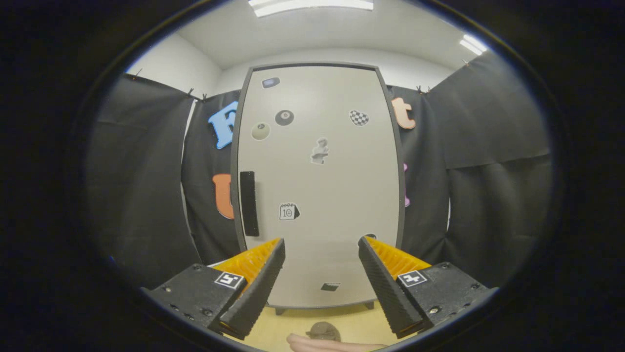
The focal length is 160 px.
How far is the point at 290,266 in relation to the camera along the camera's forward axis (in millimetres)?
314

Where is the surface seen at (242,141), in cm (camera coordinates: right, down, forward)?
(-17.7, -10.0, 33.6)

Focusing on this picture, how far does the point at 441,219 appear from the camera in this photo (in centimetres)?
81.8

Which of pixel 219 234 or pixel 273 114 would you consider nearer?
pixel 273 114

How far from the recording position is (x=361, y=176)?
0.327 meters

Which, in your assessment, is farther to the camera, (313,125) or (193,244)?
(193,244)

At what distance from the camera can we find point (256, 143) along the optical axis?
0.335 m

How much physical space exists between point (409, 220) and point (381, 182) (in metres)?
0.759

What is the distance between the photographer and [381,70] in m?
1.188

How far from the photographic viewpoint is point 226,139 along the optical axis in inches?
34.53

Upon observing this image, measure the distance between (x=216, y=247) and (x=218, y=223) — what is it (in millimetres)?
212

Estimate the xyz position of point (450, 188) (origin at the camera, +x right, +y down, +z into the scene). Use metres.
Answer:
(0.946, 0.087, 0.801)

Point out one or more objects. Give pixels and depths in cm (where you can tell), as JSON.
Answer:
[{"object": "tall pale shoe cabinet", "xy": [320, 196], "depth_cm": 32.5}, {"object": "black vertical handle", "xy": [248, 202], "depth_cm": 30.0}, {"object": "pinkish-tan shoe", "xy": [319, 345]}, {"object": "floor", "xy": [302, 325]}]

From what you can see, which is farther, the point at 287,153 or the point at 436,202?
the point at 436,202

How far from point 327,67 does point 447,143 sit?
99.7 centimetres

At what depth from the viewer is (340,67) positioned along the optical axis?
35.3cm

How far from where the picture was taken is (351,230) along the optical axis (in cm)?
31.9

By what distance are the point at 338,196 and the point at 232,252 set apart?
0.867m
